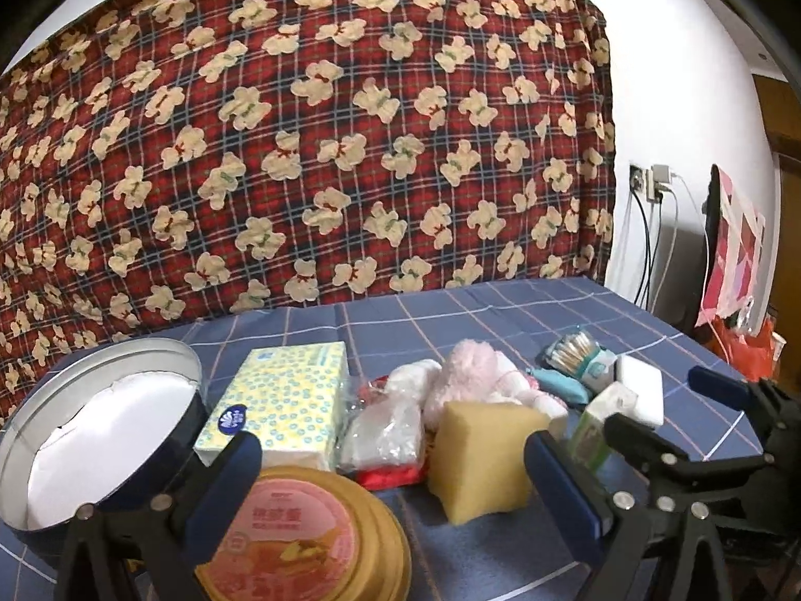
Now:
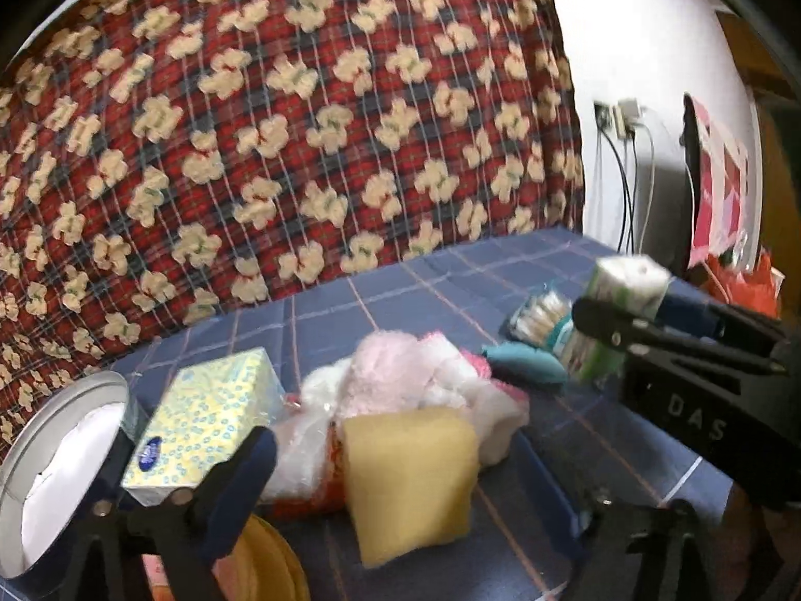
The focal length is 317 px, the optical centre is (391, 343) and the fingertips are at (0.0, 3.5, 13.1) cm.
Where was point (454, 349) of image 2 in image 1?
[512, 364]
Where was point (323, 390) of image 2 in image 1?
[409, 382]
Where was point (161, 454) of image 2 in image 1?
[248, 420]
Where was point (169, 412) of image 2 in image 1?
[251, 384]
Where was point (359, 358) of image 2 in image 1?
[459, 356]
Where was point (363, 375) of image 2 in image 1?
[462, 368]
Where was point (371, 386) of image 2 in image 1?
[468, 378]
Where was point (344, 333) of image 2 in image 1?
[398, 343]
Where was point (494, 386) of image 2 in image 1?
[546, 395]
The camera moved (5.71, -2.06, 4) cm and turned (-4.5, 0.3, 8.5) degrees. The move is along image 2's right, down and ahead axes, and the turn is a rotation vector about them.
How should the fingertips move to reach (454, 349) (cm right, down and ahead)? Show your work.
Same point in image 1: (512, 364)
Lens distortion: too large to triangulate
Estimated depth ≈ 20.8 cm
Right of the camera = (x - centre x) × depth / focal length = (454 - 391) × 20.8 / 317 = 4.1 cm
Down from the camera = (y - centre y) × depth / focal length = (349 - 343) × 20.8 / 317 = 0.4 cm
From the fingertips = (right, down, depth) - fingertips = (4.1, 0.4, 20.8) - (0.0, 3.5, 13.1) = (4.1, -3.1, 7.7) cm
If I closed now, would that point be between the fingertips? no
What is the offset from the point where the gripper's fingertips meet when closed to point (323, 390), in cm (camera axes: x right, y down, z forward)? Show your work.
Same point in image 1: (409, 382)
Lens distortion: small
Without the rotation = (409, 382) rotated by (4.5, -0.3, -8.5) degrees = (411, 354)
Disparity in x = 411 - 323 = 88 px
Pixels from centre = 411 - 391 = 20 px
Depth = (focal length × move right - pixels from centre × move ahead) / disparity = (317 × 5.71 - 20 × 4) / 88 = (1810.07 - 80) / 88 = 1730.07 / 88 = 19.7 cm
Right of the camera ≈ -4.4 cm
Down from the camera ≈ 3.0 cm
From the fingertips = (right, down, depth) - fingertips = (-4.4, 3.0, 19.7) - (0.0, 3.5, 13.1) = (-4.4, -0.5, 6.6) cm
If I closed now, would that point be between the fingertips? no
